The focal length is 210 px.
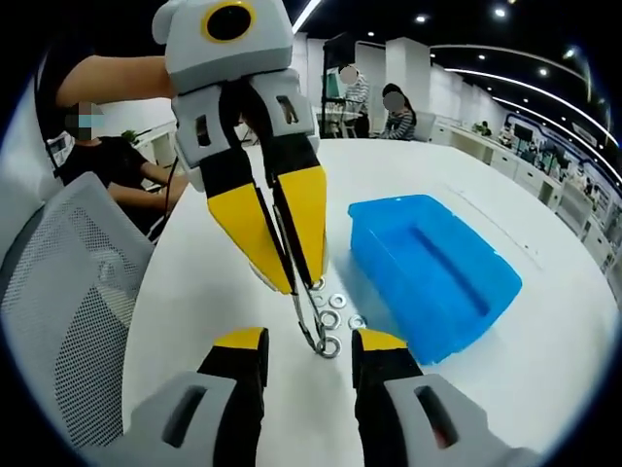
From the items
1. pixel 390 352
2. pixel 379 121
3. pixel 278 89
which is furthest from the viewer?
pixel 379 121

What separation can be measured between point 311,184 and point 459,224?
0.20 meters

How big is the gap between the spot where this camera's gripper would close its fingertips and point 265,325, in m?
0.06

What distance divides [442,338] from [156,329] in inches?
9.39

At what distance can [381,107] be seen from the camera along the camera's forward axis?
3450mm

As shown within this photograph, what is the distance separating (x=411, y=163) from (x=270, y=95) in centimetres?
52.5

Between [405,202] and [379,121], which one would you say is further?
[379,121]

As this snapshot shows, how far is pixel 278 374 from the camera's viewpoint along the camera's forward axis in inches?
4.95

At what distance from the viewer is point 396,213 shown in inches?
9.11

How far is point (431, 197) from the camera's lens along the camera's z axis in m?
0.23

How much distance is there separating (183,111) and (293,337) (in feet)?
0.58

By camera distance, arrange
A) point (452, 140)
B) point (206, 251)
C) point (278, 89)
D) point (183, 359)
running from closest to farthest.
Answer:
point (278, 89) → point (183, 359) → point (206, 251) → point (452, 140)

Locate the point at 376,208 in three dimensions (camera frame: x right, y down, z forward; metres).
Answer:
(0.071, -0.032, 0.218)

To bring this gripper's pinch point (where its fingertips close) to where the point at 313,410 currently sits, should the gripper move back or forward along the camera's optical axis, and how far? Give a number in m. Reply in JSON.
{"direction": "back", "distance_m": 0.022}

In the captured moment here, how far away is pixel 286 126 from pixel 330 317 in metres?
0.15

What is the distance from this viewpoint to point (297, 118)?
0.309ft

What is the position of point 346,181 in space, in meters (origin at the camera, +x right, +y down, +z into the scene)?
(0.066, -0.109, 0.386)

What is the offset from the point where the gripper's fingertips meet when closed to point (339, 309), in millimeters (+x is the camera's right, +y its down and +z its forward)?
(20, 2, 46)

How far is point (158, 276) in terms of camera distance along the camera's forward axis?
193 millimetres

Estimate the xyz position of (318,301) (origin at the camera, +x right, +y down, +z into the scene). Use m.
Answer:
(0.005, 0.057, 0.179)

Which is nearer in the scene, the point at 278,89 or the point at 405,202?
the point at 278,89

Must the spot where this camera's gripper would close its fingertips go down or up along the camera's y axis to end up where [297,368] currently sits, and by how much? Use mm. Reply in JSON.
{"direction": "down", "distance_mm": 35}

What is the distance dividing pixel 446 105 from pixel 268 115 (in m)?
5.70

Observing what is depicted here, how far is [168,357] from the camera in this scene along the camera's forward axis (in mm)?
122

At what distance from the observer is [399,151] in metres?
0.62

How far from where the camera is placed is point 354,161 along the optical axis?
0.49m

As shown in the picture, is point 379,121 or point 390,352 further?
point 379,121
